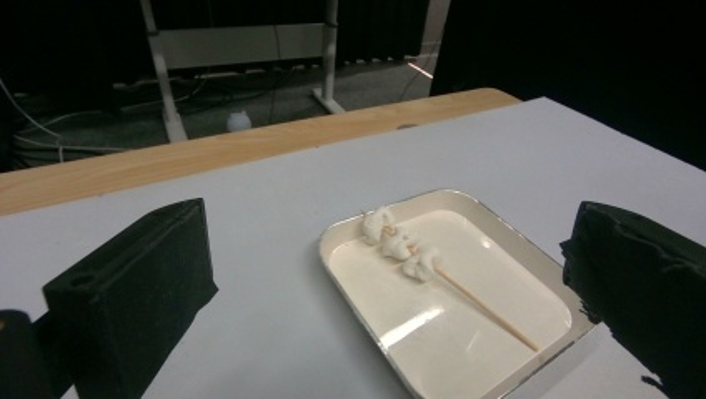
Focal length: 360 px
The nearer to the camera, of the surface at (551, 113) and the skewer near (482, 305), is the skewer near (482, 305).
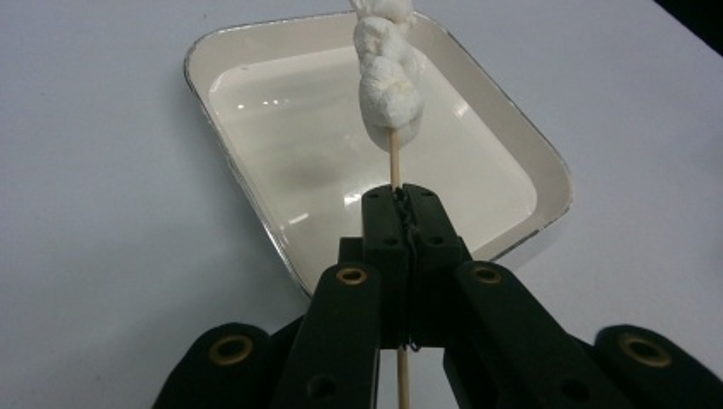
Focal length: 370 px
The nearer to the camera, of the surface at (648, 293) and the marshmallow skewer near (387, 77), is the marshmallow skewer near (387, 77).
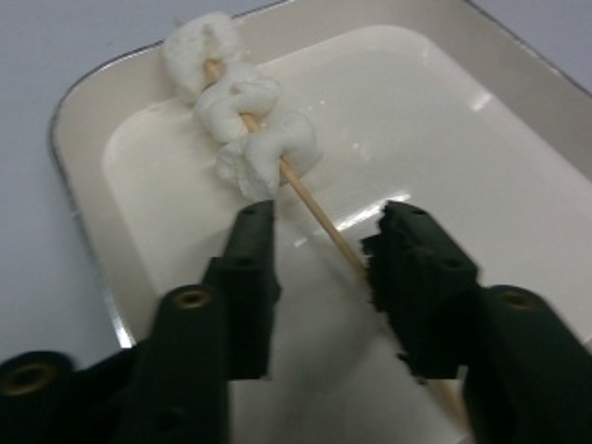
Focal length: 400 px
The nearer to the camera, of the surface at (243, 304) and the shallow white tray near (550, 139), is the surface at (243, 304).
